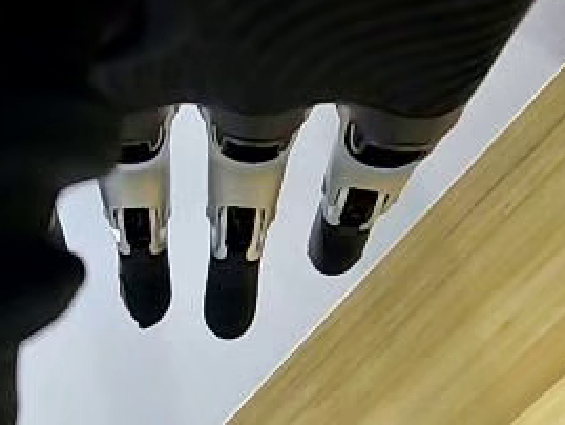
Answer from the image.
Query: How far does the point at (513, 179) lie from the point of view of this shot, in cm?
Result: The camera is 26.5cm from the point at (513, 179).
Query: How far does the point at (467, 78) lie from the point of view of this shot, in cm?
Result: The camera is 8.2cm from the point at (467, 78).
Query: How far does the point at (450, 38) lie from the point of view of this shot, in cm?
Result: The camera is 7.1cm from the point at (450, 38).
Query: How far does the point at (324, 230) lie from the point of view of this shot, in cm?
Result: The camera is 16.3cm from the point at (324, 230).
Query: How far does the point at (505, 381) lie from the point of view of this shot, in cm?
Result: The camera is 25.3cm from the point at (505, 381).
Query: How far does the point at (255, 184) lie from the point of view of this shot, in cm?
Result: The camera is 13.6cm from the point at (255, 184).
